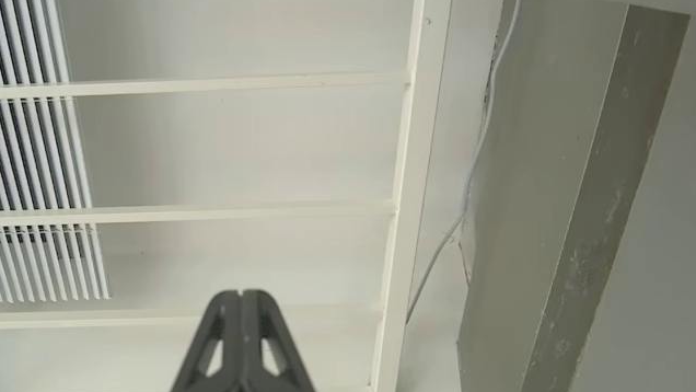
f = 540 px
the point at (x=55, y=170) camera distance (mm) = 759
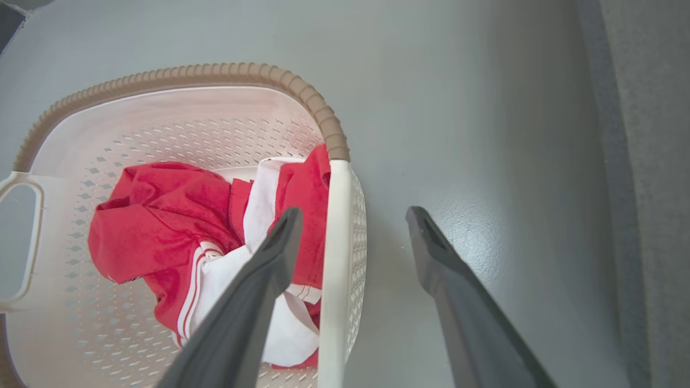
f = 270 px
the point at (x=379, y=217) camera distance (mm) = 258
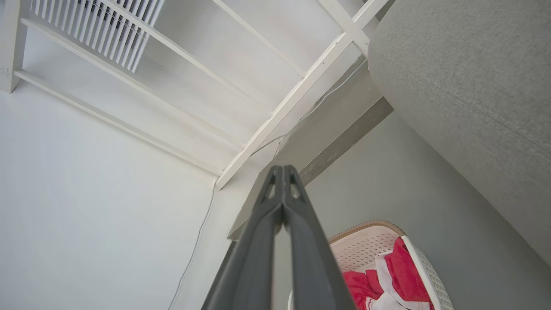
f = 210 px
the point at (x=242, y=45) camera distance (mm) = 880
